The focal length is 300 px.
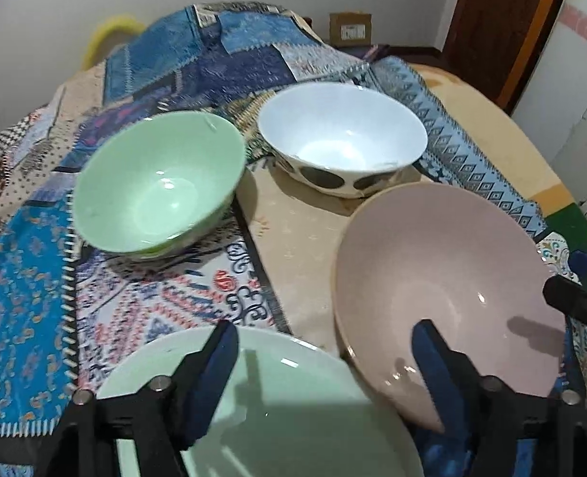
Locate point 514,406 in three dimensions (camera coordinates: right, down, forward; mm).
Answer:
(59, 46, 54)

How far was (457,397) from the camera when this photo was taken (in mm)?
66

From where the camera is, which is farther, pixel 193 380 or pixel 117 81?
pixel 117 81

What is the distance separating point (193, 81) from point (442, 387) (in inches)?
20.17

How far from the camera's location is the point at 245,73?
41.3 cm

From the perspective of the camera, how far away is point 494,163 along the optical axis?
250 millimetres

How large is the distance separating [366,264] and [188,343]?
0.11 m

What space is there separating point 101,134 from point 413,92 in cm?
41.1

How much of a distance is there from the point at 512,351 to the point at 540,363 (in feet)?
0.08

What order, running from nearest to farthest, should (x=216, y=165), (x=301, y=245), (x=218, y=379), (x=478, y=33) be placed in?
(x=218, y=379), (x=301, y=245), (x=216, y=165), (x=478, y=33)

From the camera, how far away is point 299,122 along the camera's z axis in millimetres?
269

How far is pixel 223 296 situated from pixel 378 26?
2.04 metres

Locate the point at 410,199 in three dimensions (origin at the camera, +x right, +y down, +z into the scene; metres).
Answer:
(0.075, -0.025, 0.178)

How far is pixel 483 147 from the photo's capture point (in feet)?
0.85

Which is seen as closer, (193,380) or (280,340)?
(193,380)

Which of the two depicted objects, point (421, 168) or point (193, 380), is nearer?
point (193, 380)

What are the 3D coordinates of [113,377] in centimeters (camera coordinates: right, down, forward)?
(-10.9, 7.9, 13.7)

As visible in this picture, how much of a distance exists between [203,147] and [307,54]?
33.5 cm

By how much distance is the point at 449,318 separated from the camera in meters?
0.18

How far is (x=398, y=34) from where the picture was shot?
161.5 cm

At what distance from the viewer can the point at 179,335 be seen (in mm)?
152

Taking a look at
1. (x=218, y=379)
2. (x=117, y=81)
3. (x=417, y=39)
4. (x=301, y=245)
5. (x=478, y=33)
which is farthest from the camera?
(x=417, y=39)

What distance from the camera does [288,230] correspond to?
0.21 m
